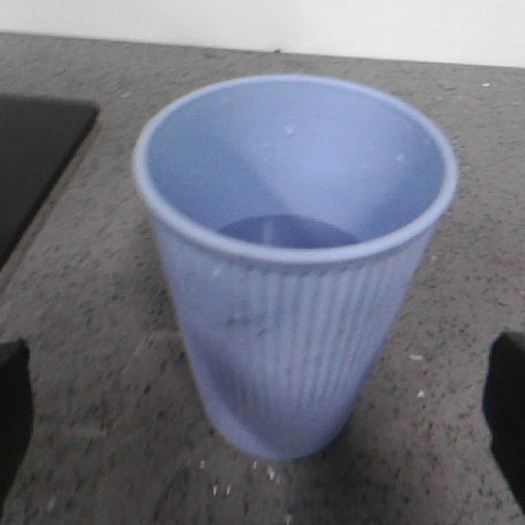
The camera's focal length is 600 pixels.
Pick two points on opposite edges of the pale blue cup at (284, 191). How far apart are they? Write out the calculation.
Real size ≈ 10.5 cm
Opposite edges: (195, 381), (337, 80)
Apparent size = √((337 − 195)² + (381 − 80)²) = 333 px
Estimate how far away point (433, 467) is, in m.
0.206
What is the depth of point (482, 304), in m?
0.265
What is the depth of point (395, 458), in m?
0.209
